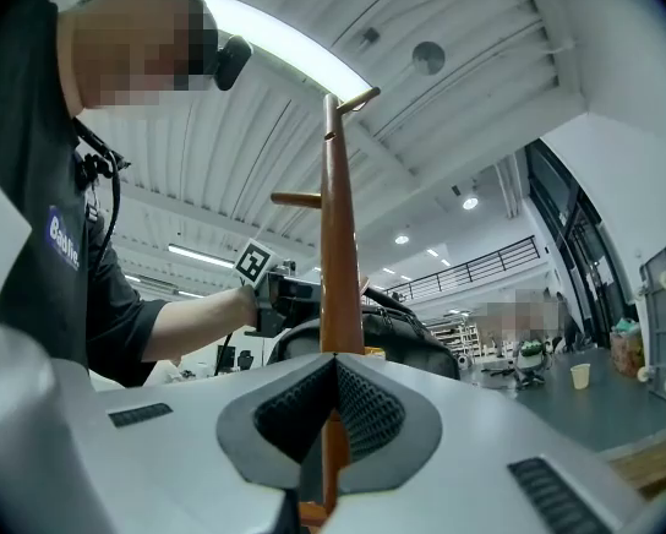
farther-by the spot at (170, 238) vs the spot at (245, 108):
1.53m
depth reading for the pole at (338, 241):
0.15m
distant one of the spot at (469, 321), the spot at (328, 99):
the spot at (469, 321)
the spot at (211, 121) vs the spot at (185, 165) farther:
the spot at (185, 165)
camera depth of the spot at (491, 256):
4.42m
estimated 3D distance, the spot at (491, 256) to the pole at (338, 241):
6.32m
